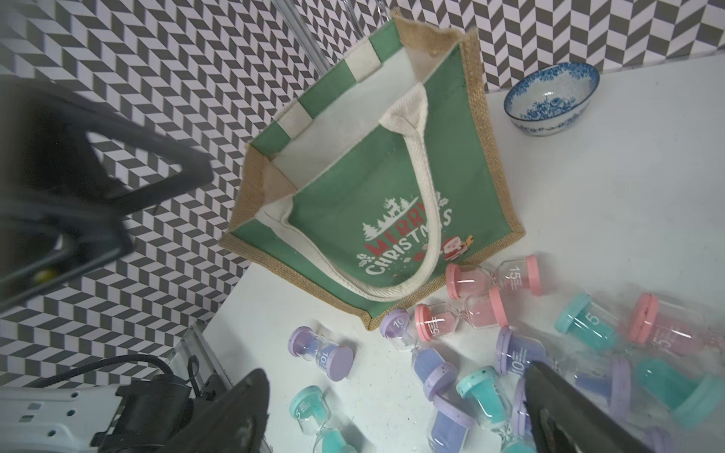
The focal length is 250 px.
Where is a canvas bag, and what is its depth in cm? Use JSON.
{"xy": [378, 151], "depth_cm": 19.7}
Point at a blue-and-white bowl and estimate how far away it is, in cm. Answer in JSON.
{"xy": [547, 101], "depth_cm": 43.4}
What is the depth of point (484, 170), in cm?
26.3
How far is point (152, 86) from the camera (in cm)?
49.9
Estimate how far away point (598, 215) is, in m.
0.31
